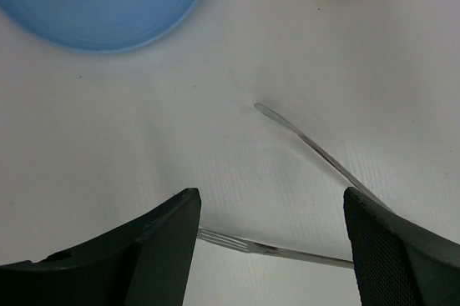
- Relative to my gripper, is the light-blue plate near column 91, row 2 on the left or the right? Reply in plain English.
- For the light-blue plate near column 91, row 2, it's left.
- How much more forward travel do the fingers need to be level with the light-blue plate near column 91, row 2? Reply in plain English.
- Approximately 0.214 metres.
